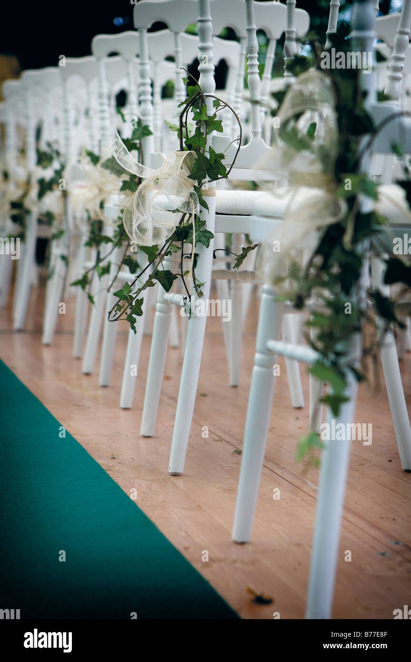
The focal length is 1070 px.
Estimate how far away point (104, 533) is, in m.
1.65
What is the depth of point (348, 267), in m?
1.42
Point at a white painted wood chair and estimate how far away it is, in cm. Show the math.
Position in the image: (31, 217)
Edges: (19, 330), (33, 70)
Apparent span = √((33 - 19)² + (330 - 70)²) = 260 px
Real span ≈ 78.7 cm
Distance from the camera = focal length × real span / apparent span = 1070 × 78.7 / 260 = 323.9 cm
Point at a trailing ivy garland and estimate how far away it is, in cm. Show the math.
Position in the image: (184, 228)
Edges: (116, 320), (212, 95)
Apparent span = √((212 - 116)² + (320 - 95)²) = 245 px
Real span ≈ 43.4 cm
Distance from the camera = focal length × real span / apparent span = 1070 × 43.4 / 245 = 189.5 cm
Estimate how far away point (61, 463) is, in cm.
193.6
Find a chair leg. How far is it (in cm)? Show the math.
Position in the image: (192, 353)
Edges: (176, 475), (214, 198)
Apparent span = √((214 - 176)² + (475 - 198)²) = 280 px
Real span ≈ 48.8 cm
Distance from the camera = focal length × real span / apparent span = 1070 × 48.8 / 280 = 186.5 cm
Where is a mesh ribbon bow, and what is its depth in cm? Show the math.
Position in the image: (156, 194)
Edges: (114, 127), (190, 272)
Apparent span = √((190 - 114)² + (272 - 127)²) = 164 px
Real span ≈ 29.3 cm
Distance from the camera = focal length × real span / apparent span = 1070 × 29.3 / 164 = 191.2 cm
